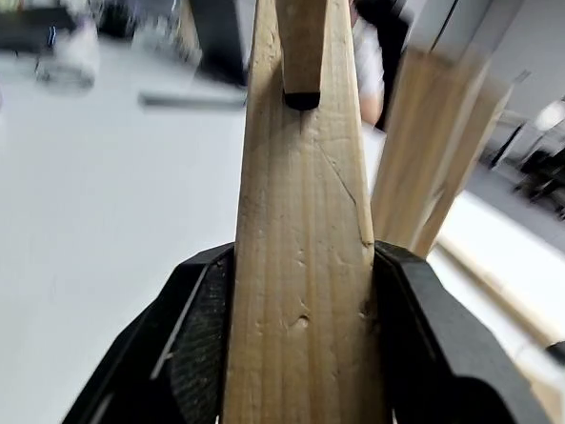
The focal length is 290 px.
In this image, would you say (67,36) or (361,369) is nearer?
(361,369)

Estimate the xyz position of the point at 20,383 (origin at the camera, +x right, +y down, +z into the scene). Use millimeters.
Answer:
(-169, 111, 185)

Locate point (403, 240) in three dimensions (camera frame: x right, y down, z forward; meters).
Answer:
(0.078, 0.018, 0.181)

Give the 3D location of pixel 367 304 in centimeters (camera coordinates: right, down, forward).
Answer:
(2.3, 2.5, 7.5)

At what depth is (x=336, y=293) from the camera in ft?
0.253

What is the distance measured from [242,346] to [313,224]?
3.9 cm

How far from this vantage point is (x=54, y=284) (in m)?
0.250

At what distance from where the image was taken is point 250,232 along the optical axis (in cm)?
8.6

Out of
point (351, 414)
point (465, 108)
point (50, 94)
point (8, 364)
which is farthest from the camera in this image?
point (50, 94)

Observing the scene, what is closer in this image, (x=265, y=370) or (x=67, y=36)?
(x=265, y=370)

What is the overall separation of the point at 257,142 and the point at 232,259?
1.57 inches

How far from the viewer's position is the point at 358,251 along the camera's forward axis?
0.267 feet

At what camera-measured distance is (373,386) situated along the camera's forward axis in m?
0.067

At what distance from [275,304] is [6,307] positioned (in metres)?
0.259

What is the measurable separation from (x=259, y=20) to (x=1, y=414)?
0.850 ft

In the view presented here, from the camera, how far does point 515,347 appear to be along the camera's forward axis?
33.5cm

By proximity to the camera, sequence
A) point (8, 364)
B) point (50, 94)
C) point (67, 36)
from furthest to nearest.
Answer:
point (67, 36), point (50, 94), point (8, 364)

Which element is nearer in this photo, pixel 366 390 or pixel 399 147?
pixel 366 390

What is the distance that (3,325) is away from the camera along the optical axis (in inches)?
8.33

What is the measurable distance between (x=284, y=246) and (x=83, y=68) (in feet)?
2.738

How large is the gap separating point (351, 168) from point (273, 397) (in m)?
0.069

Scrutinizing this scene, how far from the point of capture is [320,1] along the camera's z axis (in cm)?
7.2

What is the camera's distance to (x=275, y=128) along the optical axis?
10.0cm
